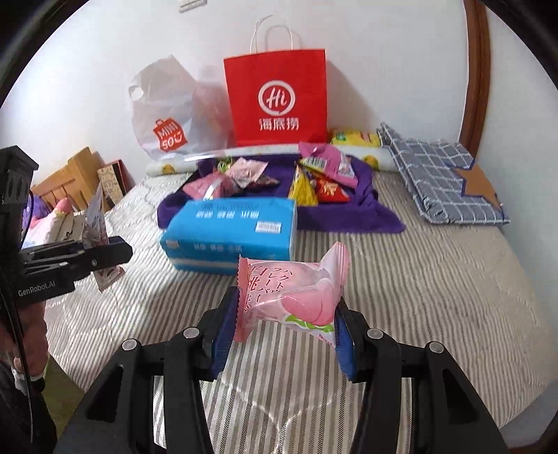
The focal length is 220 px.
> What should the robot do to move the white plastic bag seen at <173, 123> to where the red paper bag seen at <278, 90> is? Give the distances along the camera's left/right, up/down and forward/back. [cm]
right 25.8; up 4.4; back 3.0
> Looking at this image, is the blue tissue pack too wide for a gripper whose fingers open to 20 centimeters? (yes/no)
no
> left or right: which way does the blue tissue pack go to reach the purple towel seen at <363, 215>?
right
> Quick one: is the red paper bag seen at <278, 90> farther from the lens than the blue tissue pack, or closer?
farther
> With the red paper bag seen at <278, 90> as the reference, is the purple towel seen at <363, 215> down or up on screen?
down
> On the screen, to get to the white plastic bag seen at <173, 123>, which vertical direction does the blue tissue pack need to take?
up
> Measured from the camera, is the white plastic bag seen at <173, 123> farther or closer than the purple towel seen at <363, 215>?
farther
